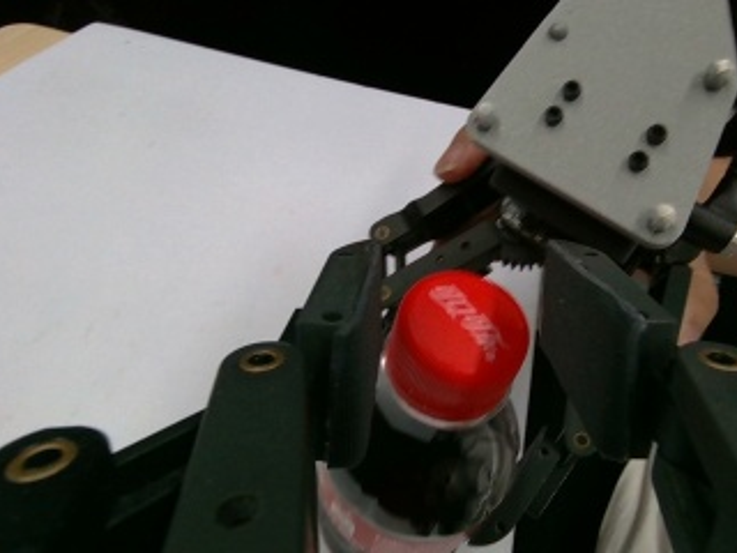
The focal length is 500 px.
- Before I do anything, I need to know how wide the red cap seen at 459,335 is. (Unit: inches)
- 1.1 inches
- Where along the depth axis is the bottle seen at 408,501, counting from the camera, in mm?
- 130 millimeters
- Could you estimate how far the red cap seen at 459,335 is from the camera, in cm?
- 10.9 centimeters
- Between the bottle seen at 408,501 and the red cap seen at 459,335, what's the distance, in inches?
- 2.1 inches
